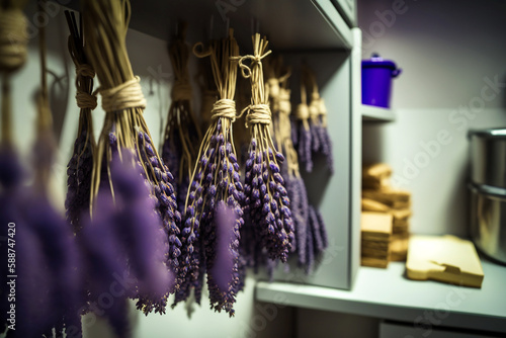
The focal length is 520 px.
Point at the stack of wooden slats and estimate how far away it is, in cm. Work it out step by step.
Location: (388, 205)
Edge pixels: (371, 165), (405, 259)
Span in the image = √((405 - 371)² + (259 - 165)²) = 100 px
True span ≈ 24.8 cm
Distance = focal length × true span / span in the image = 520 × 24.8 / 100 = 129.0 cm
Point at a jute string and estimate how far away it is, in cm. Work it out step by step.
Location: (123, 96)
Edge pixels: (102, 101), (142, 92)
Span in the image = √((142 - 102)² + (101 - 92)²) = 41 px
True span ≈ 5.0 cm
Distance = focal length × true span / span in the image = 520 × 5.0 / 41 = 63.4 cm
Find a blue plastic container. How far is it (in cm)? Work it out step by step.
Location: (377, 81)
Edge pixels: (375, 105), (380, 57)
Span in the image = √((380 - 375)² + (105 - 57)²) = 48 px
True span ≈ 11.4 cm
Distance = focal length × true span / span in the image = 520 × 11.4 / 48 = 123.5 cm
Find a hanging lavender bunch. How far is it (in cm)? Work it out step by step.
Location: (216, 194)
Edge pixels: (212, 308), (230, 32)
Span in the image = √((230 - 212)² + (308 - 32)²) = 277 px
True span ≈ 40.3 cm
Distance = focal length × true span / span in the image = 520 × 40.3 / 277 = 75.7 cm
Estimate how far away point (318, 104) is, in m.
1.083
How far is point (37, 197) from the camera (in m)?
0.615
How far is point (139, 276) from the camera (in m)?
0.655
